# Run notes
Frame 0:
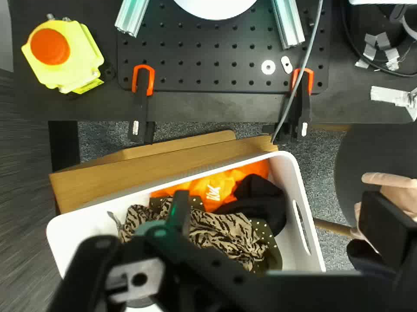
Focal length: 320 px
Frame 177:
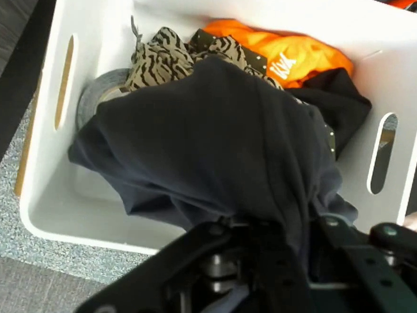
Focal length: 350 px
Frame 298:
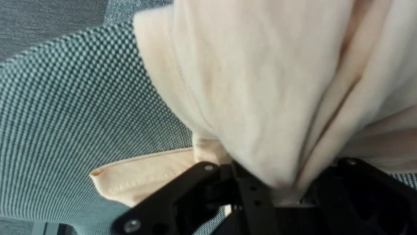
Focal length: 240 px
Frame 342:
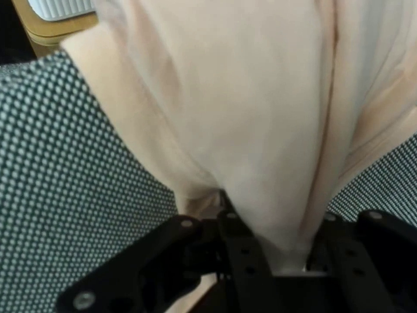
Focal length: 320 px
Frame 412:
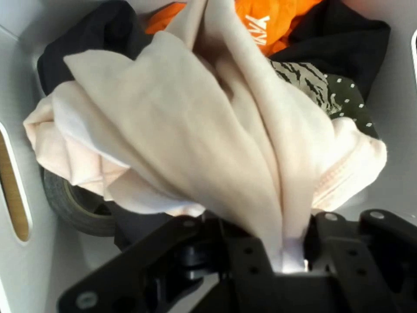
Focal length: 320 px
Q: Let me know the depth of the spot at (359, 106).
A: Its depth is about 305 mm.
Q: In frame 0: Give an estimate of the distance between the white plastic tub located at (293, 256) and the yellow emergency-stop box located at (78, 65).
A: Straight line: 515 mm.
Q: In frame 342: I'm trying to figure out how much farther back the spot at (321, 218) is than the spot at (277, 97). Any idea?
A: Close to 22 mm.
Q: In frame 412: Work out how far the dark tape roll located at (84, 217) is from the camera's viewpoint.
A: It's roughly 294 mm from the lens.
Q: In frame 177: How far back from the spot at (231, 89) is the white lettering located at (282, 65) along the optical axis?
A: Depth difference is 304 mm.
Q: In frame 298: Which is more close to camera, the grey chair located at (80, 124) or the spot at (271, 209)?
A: Looks like the spot at (271, 209).
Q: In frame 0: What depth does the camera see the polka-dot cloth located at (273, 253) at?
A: Looks like 561 mm.
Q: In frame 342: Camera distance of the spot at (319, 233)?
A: 116 mm, roughly.
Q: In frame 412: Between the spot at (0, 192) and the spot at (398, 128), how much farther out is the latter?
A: By about 108 mm.
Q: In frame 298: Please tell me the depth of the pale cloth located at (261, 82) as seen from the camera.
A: 100 mm or so.
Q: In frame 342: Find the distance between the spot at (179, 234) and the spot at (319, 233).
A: Just about 50 mm.
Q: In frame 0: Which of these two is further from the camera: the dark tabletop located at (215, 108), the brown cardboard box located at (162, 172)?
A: The brown cardboard box is further away.
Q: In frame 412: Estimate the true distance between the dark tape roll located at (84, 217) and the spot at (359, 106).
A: Just about 278 mm.
